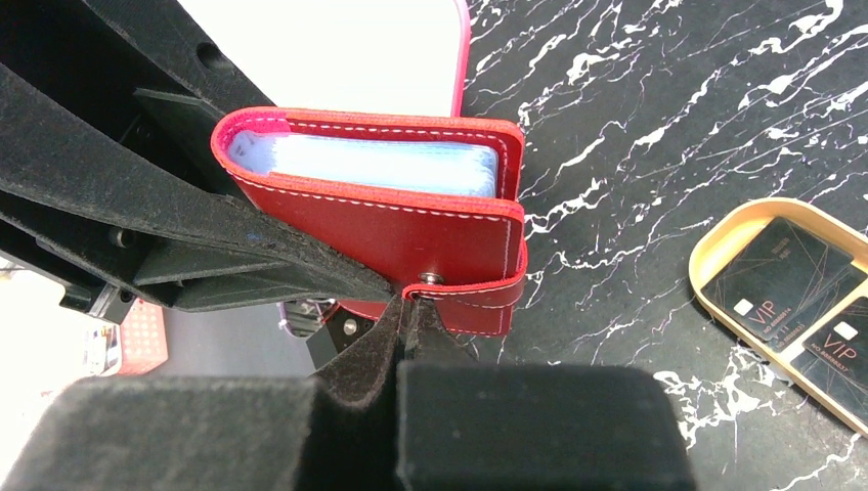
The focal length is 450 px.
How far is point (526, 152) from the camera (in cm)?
50.4
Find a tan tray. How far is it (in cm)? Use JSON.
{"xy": [725, 240], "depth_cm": 36.5}
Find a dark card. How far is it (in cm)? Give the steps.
Pixel: (787, 265)
Edges: (736, 318), (817, 237)
Apparent size = sqrt((817 - 736)^2 + (318 - 237)^2) = 115 px
Actual size: about 8.4 cm
Distance = focal length * actual size / apparent size = 450 * 8.4 / 115 = 32.9 cm
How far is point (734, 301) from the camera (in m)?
0.35
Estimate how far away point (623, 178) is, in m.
0.44
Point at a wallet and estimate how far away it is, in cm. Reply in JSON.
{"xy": [438, 240], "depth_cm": 10.8}
